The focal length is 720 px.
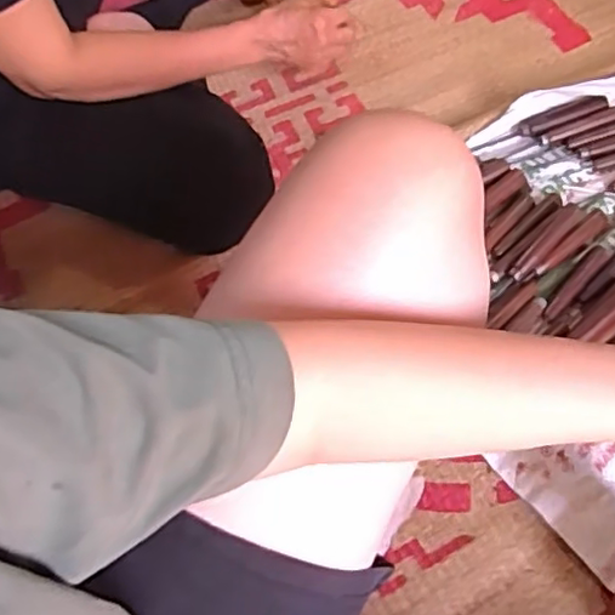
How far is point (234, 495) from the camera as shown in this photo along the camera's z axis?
39.6cm

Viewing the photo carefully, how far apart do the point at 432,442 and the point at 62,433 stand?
0.158 meters

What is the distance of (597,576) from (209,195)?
551mm

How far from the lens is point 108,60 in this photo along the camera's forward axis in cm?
77.3

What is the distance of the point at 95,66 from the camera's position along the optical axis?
2.533ft

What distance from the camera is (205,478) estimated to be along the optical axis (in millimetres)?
294

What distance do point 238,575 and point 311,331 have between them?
0.486 ft

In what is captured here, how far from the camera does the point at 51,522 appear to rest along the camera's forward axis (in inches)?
11.17

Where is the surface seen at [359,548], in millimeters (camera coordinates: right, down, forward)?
(32, 133, 416)

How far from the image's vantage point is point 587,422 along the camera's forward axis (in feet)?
1.103

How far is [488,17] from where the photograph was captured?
96.6 centimetres

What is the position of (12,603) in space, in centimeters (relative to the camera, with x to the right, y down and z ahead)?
(-9.4, 9.6, 26.4)

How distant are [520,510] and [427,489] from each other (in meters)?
0.086

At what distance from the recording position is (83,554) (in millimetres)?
295

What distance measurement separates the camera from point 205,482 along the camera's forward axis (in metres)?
0.294

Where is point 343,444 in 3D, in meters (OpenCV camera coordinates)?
(0.018, 0.059, 0.324)
